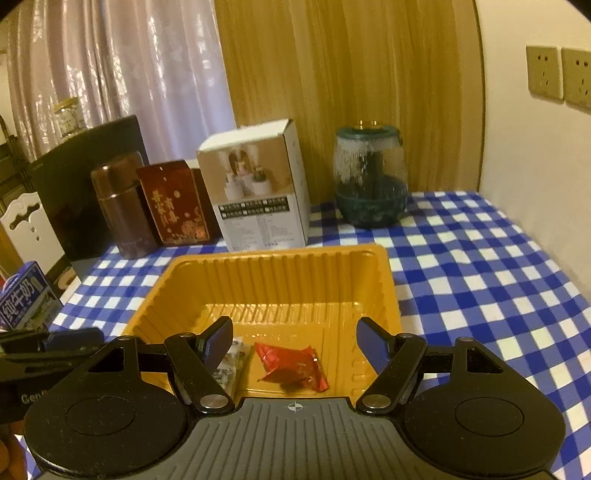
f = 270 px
Along the camera's viewing axis, the red foil snack packet at x=292, y=366 is 9.2 inches out.
Of the two, the spot at pixel x=206, y=130 and the spot at pixel x=487, y=55, the one nearest the camera is the spot at pixel x=487, y=55.
Of the bench at x=480, y=259 and the spot at pixel x=79, y=190, the more distant from the viewpoint is the spot at pixel x=79, y=190.
The range from the camera to the spot at pixel x=387, y=173 is 15.5 inches.
Between the spot at pixel x=195, y=370 and the spot at pixel x=301, y=252, the one closer to the camera is the spot at pixel x=195, y=370.
The camera is separated from the spot at pixel x=286, y=213 by 16.2 inches.
The 3D distance between the spot at pixel x=286, y=213 and the red foil snack packet at x=292, y=366 comes to 9.4 inches.
The segment joining the spot at pixel x=487, y=55 and the bench at x=480, y=259 has a length of 16.5 inches.
